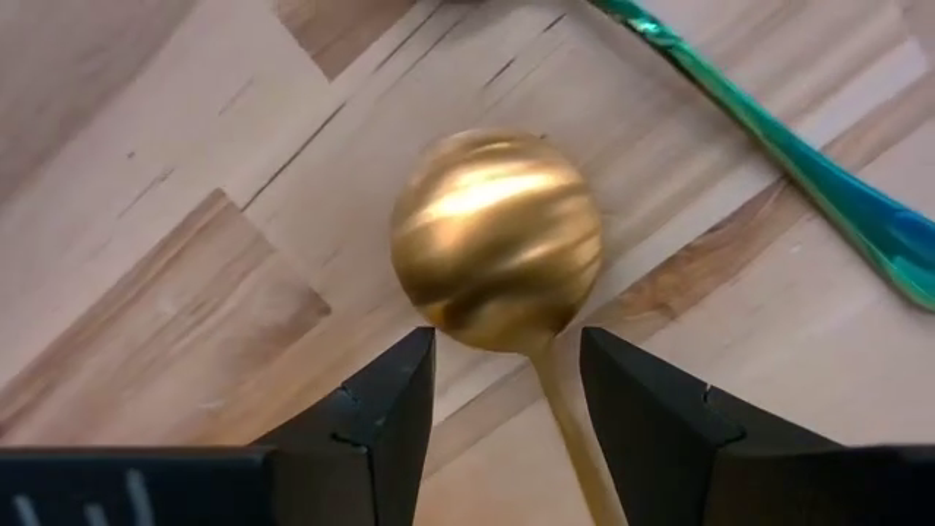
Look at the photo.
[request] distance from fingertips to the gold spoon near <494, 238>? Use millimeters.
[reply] Something like 26 millimeters.
